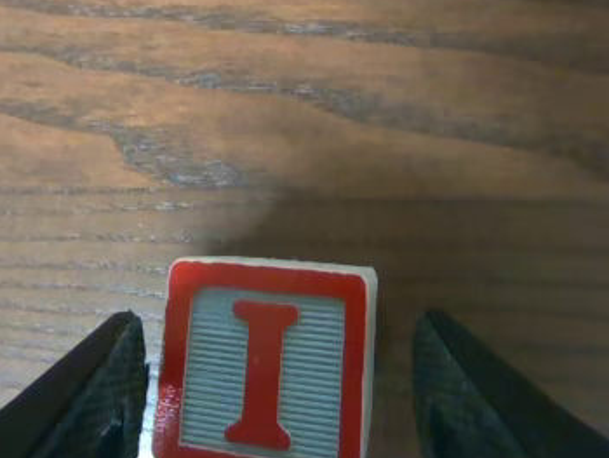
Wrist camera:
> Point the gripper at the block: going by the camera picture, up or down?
up
